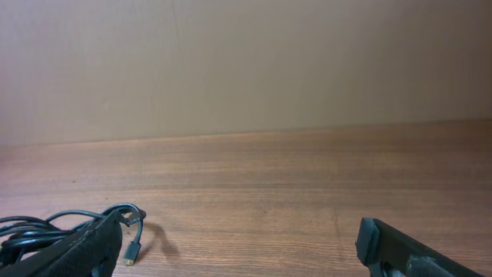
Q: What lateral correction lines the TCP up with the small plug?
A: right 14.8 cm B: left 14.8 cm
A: B
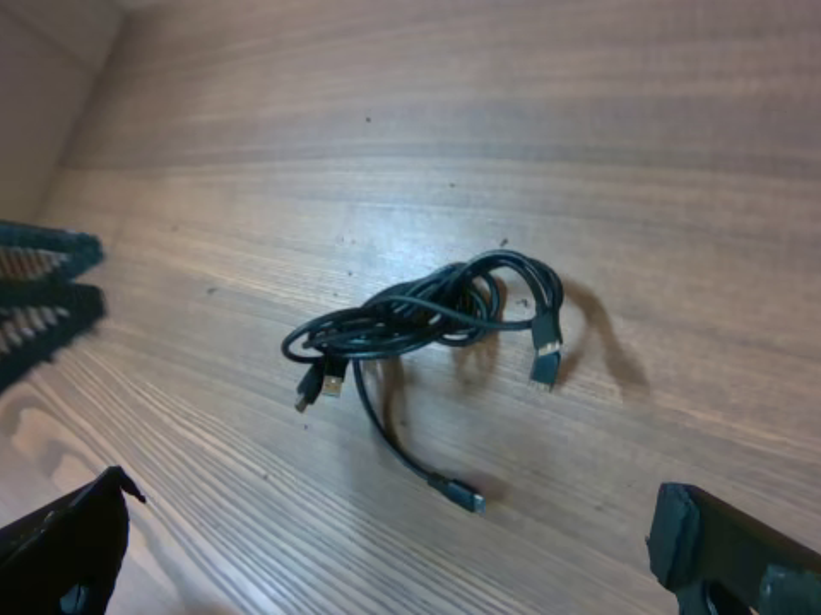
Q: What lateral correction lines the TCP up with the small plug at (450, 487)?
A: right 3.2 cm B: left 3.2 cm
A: A
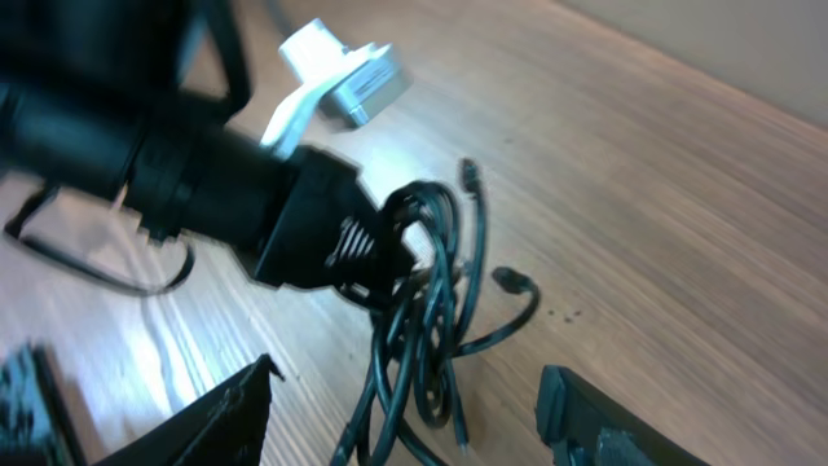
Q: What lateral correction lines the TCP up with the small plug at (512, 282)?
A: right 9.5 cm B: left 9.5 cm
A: A
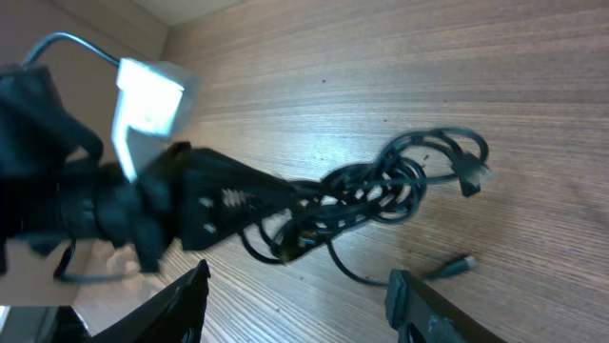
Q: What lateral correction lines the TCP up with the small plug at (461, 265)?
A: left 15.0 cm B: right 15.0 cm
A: B
